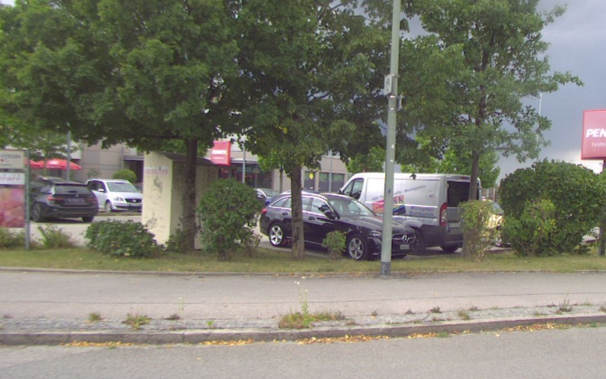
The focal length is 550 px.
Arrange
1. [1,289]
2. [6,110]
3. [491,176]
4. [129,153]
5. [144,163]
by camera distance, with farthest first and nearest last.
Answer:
[129,153] > [491,176] > [144,163] > [6,110] > [1,289]

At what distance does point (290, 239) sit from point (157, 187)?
3.13m

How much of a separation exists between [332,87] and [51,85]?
4.48m

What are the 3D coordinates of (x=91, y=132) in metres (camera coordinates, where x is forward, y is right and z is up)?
(10.34, -3.73, 0.96)

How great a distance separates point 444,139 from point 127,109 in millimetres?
5752

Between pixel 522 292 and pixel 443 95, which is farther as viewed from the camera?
pixel 443 95

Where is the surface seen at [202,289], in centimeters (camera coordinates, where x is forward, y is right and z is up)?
(726, -127, -124)

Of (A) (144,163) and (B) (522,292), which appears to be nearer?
(B) (522,292)

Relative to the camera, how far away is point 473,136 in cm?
1042

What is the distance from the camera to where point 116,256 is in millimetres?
9417

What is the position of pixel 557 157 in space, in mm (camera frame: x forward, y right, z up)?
(13039, 6403, 795)

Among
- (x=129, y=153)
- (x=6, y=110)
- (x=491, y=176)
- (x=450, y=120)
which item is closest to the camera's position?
(x=6, y=110)

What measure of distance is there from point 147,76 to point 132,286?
284 cm

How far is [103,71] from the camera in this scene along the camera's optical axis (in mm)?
9350

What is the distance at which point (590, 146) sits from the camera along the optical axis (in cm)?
1660

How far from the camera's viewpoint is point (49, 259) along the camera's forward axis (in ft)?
29.8

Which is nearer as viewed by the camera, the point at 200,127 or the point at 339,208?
the point at 200,127

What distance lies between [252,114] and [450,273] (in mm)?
4218

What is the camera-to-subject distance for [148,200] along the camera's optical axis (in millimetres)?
12610

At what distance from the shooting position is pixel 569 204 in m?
12.2

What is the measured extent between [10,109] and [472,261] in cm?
894

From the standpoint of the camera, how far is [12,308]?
20.5 ft

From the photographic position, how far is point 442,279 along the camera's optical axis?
8195mm
